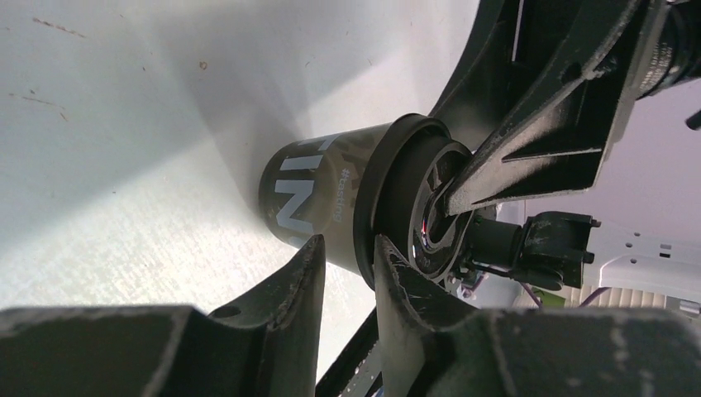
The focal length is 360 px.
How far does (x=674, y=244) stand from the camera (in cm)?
36.5

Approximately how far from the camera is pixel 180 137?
0.175 m

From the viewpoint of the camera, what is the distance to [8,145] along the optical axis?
0.417 ft

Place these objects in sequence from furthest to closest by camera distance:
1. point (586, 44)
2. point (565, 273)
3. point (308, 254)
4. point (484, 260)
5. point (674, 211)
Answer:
point (674, 211) > point (484, 260) > point (565, 273) > point (586, 44) > point (308, 254)

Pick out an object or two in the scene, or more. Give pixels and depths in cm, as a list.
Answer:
- cup (314, 194): 17.2 cm

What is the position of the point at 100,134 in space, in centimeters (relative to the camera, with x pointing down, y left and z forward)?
(-2.8, 10.6, 14.8)

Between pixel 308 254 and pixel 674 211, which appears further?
pixel 674 211

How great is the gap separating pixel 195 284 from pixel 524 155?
7.15 inches

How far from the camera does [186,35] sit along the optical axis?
0.557ft

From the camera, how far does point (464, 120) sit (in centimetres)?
20.5

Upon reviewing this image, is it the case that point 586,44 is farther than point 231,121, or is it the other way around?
point 231,121

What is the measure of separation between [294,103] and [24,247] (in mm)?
152

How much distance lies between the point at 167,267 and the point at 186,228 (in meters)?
0.021

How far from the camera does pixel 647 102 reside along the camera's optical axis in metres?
0.556

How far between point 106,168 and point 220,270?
0.264 feet

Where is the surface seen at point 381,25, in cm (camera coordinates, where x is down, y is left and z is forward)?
(-14.3, -2.4, 29.0)

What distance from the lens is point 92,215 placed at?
0.492 feet

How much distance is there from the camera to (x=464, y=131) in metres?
0.207
